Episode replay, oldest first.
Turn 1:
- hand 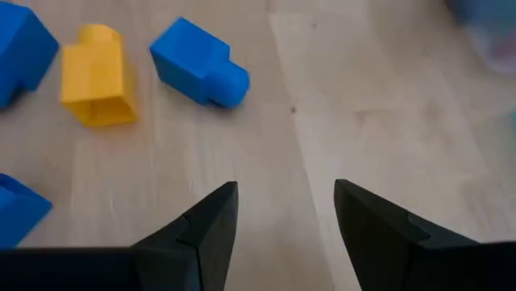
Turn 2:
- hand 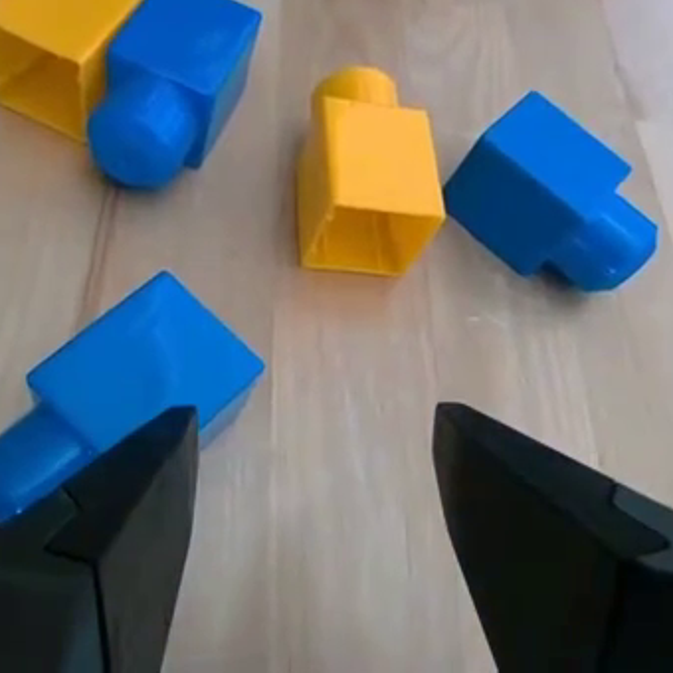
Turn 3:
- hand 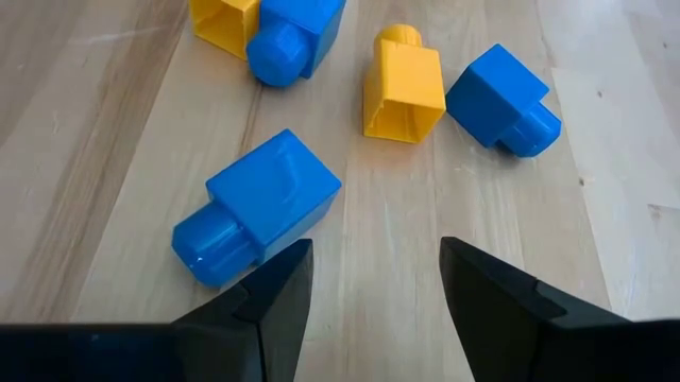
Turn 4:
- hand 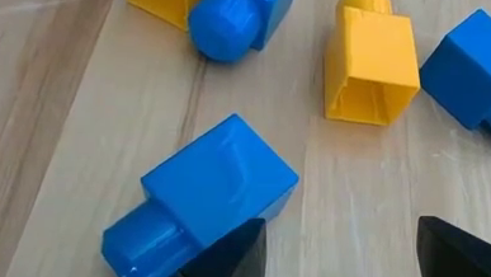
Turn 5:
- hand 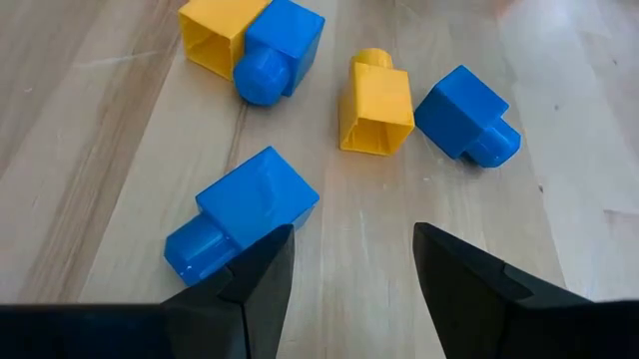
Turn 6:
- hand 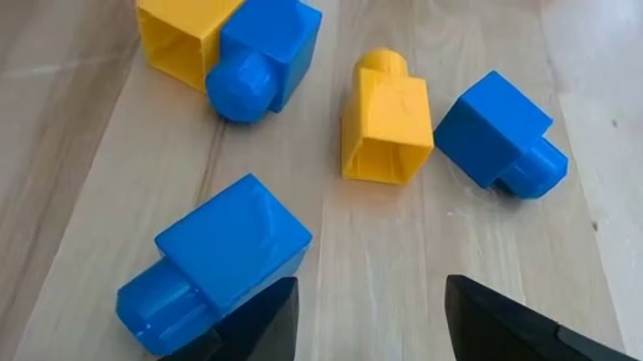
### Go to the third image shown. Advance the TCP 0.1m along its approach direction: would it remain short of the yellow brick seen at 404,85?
no

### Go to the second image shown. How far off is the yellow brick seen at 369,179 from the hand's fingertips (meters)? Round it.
It measures 0.08m.

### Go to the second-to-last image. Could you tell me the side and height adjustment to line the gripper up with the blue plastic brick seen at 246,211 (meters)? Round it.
Just 0.04m left and 0.00m up.

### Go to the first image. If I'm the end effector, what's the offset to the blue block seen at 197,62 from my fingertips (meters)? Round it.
About 0.05m left, 0.05m up and 0.06m forward.

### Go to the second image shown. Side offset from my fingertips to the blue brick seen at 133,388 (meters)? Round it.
Best guess: 0.03m left.

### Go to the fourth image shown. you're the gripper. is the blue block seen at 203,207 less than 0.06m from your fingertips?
yes

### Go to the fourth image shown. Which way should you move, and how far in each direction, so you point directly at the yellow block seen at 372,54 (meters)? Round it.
0.02m right and 0.04m up in the gripper frame.

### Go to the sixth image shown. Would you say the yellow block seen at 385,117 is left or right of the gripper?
Easy: right.

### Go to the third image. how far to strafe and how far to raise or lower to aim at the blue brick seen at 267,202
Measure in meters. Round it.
0.04m left and 0.01m up, then it's aligned.

